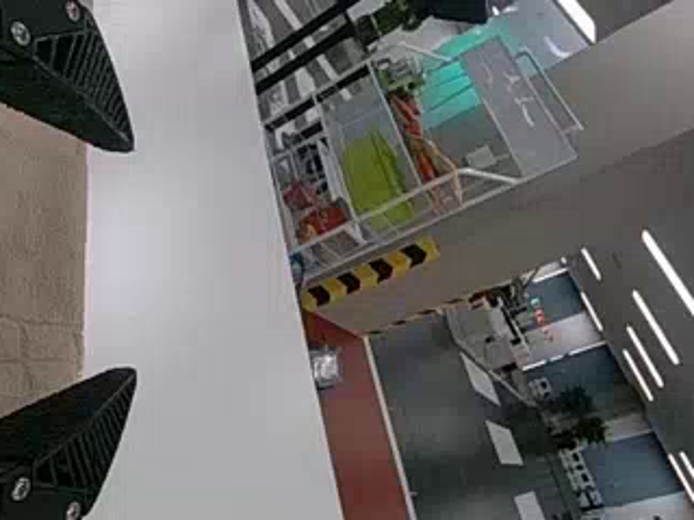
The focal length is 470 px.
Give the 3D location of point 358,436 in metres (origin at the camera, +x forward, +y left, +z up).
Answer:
(2.817, -0.065, -1.055)

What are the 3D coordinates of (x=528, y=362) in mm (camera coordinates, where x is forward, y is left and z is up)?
(10689, -3987, -2287)

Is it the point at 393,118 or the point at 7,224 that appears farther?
the point at 393,118

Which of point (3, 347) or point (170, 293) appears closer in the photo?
point (3, 347)

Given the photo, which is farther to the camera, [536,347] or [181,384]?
[536,347]

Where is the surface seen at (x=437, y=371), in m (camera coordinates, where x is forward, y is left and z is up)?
(5.121, -0.952, -1.199)

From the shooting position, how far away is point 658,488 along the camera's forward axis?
963.6cm

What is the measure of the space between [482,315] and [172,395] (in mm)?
7344

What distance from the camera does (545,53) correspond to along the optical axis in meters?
2.73

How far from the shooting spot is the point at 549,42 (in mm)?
2759

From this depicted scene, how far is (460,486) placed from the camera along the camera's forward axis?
4148 mm

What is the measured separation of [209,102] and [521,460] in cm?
804.3

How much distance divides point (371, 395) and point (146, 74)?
117.69 inches

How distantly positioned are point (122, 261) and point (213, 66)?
1.531ft

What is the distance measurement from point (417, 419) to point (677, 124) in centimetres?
274.3

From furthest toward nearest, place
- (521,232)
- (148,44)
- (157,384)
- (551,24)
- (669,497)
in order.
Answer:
(669,497) > (551,24) > (521,232) > (148,44) > (157,384)

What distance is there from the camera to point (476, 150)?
2482mm

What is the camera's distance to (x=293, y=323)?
61.6cm

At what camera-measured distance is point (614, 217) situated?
2.58 metres

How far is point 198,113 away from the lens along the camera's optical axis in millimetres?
614

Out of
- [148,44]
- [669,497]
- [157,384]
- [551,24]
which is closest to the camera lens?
[157,384]

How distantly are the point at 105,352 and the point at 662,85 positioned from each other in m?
2.58

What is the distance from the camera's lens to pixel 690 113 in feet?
6.83
